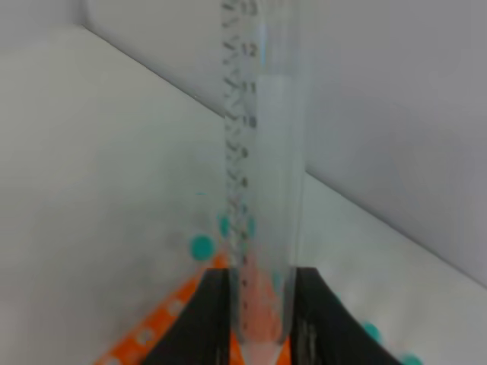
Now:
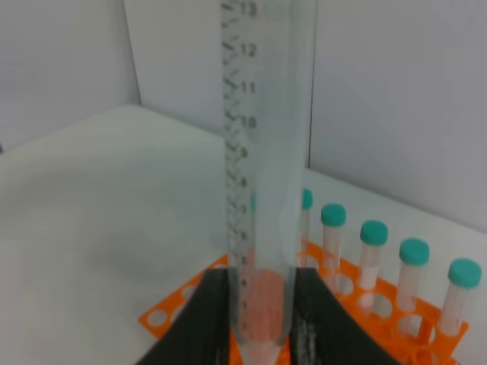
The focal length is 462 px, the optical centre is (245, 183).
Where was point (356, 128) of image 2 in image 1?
[315, 120]
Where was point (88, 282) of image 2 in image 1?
[21, 281]
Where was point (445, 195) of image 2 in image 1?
[391, 204]
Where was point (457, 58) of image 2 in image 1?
[430, 88]
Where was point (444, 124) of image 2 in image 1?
[403, 144]
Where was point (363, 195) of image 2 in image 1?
[312, 185]
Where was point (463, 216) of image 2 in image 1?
[404, 225]
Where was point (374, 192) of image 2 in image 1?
[324, 181]
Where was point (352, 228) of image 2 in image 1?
[297, 228]
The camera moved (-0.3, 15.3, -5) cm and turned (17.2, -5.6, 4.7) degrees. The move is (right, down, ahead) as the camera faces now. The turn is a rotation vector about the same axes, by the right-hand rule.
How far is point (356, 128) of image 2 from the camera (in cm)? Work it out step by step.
Match in image 1: (315, 120)
Lens distortion: small
Without the rotation = (315, 120) rotated by (-17.2, 5.6, -4.7) degrees = (363, 252)
Parallax in y = 252 - 128 = 124 px
Pixels from centre = 252 - 183 = 69 px
Depth = (focal length * move down - pixels from centre * move ahead) / parallax = (462 * 15.3 - 69 * (-5)) / 124 = (7068.6 - (-345)) / 124 = 7413.6 / 124 = 59.8 cm
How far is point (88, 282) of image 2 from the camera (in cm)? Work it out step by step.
Match in image 1: (21, 281)
Lens distortion: small
Without the rotation = (21, 281) rotated by (-17.2, 5.6, -4.7) degrees = (66, 451)
Parallax in y = 451 - 282 = 169 px
Pixels from centre = 451 - 183 = 268 px
Depth = (focal length * move down - pixels from centre * move ahead) / parallax = (462 * 15.3 - 268 * (-5)) / 169 = (7068.6 - (-1340)) / 169 = 8408.6 / 169 = 49.8 cm
